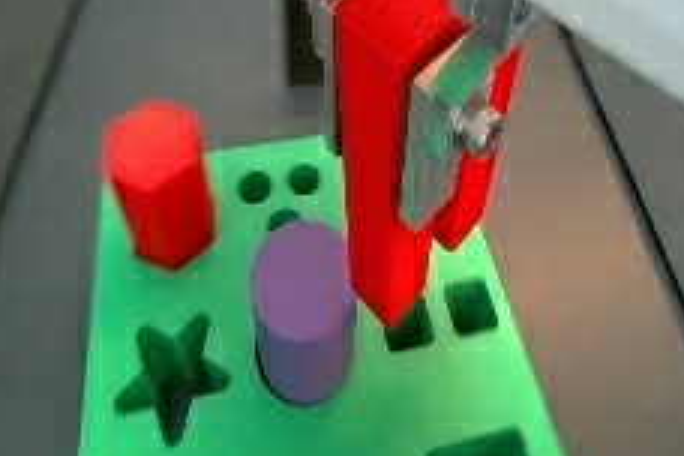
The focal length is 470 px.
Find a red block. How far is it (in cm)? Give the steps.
Position in the image: (154, 154)
Edges: (119, 194), (204, 178)
Size in the image = sqrt((204 - 119)^2 + (194 - 178)^2) = 86 px
True size ≈ 4.3 cm
Depth = focal length * true size / size in the image = 470 * 4.3 / 86 = 23.5 cm
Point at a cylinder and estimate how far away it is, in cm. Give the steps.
Position in the image: (307, 307)
Edges: (257, 319), (355, 306)
Size in the image = sqrt((355 - 257)^2 + (319 - 306)^2) = 99 px
True size ≈ 4.3 cm
Depth = focal length * true size / size in the image = 470 * 4.3 / 99 = 20.4 cm
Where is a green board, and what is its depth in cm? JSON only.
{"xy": [445, 406], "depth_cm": 24.2}
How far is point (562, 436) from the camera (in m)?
0.289
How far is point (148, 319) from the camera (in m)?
0.255
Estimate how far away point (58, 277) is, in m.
0.321
